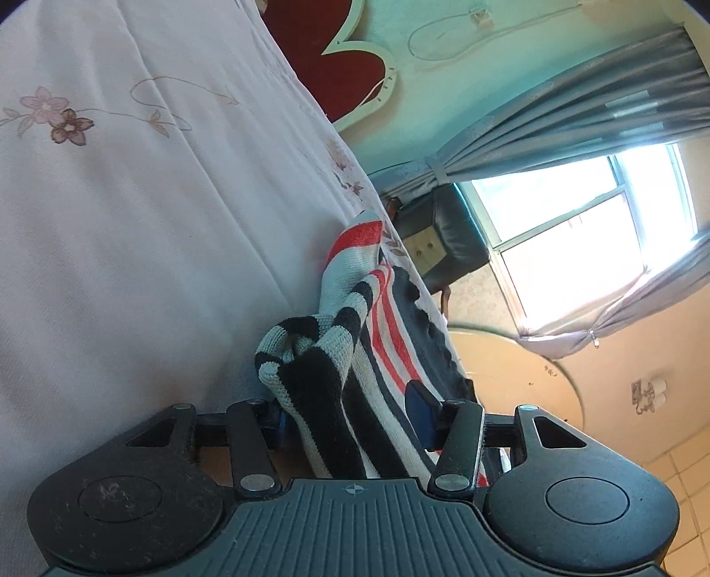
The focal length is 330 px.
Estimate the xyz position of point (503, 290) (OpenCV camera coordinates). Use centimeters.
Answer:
(81.1, -9.9, 168.9)

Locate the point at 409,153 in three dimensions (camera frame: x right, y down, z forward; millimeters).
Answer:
(262, -739, 1457)

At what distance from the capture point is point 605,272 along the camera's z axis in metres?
1.506

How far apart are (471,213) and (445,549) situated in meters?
1.731

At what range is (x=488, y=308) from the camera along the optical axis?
5.720ft

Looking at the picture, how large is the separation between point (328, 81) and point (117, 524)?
166.0cm

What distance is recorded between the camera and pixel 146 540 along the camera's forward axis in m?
0.040

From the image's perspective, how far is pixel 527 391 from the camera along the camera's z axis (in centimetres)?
183.0

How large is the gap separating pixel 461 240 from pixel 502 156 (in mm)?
450

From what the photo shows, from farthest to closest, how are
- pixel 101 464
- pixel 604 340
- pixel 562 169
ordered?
pixel 604 340
pixel 562 169
pixel 101 464

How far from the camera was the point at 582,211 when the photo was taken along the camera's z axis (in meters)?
1.411

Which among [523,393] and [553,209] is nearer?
[553,209]

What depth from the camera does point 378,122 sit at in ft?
4.609

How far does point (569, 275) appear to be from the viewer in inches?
62.23

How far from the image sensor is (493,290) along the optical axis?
5.581 ft

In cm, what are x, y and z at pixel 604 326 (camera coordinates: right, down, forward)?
(143.8, 10.2, 152.6)

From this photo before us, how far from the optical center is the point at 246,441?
0.078 m

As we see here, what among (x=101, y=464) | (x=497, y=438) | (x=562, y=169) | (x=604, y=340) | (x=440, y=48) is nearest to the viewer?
(x=101, y=464)

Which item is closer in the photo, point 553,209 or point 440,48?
point 440,48

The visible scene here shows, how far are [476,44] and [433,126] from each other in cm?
51.3

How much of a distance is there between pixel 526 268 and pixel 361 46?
1.415 metres

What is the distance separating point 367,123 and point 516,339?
141.2cm

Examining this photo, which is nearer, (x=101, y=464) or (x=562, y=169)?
(x=101, y=464)
